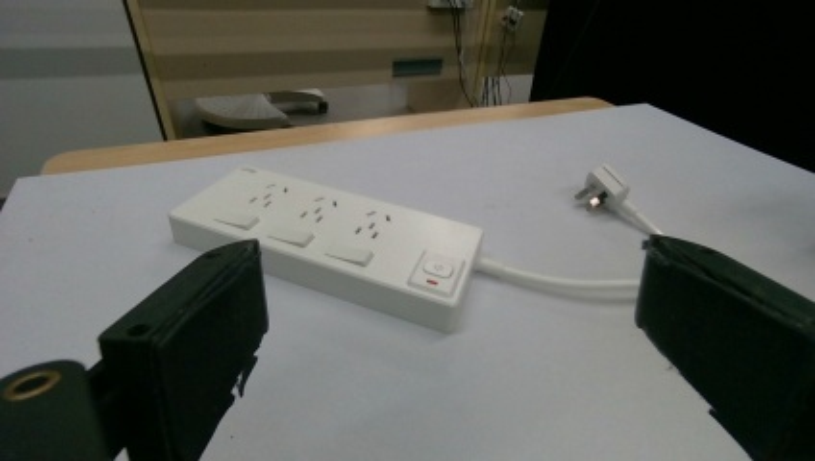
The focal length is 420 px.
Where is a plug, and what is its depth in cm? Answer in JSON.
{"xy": [604, 193], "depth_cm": 37.7}
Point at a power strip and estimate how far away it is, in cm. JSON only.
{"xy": [383, 254], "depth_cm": 27.8}
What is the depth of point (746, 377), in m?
0.068
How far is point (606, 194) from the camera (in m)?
0.378
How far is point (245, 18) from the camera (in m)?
1.281
